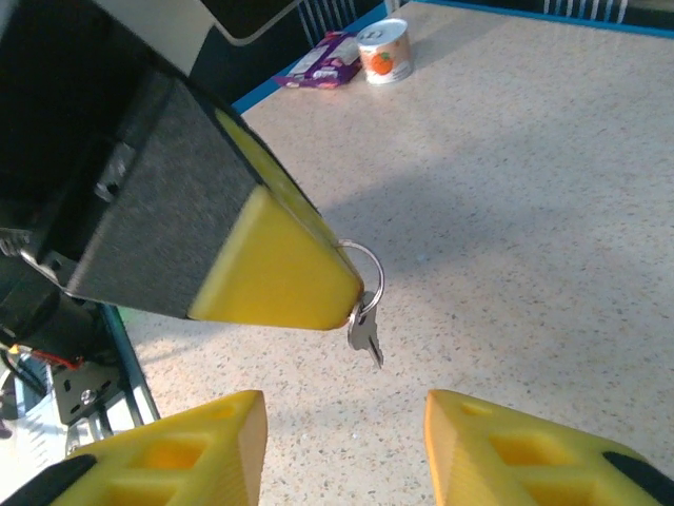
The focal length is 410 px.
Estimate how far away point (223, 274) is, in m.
0.091
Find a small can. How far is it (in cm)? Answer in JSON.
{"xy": [382, 41], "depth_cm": 57.1}
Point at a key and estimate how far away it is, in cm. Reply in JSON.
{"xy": [361, 336], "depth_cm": 11.5}
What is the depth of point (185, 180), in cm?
9.3
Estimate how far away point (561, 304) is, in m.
0.329
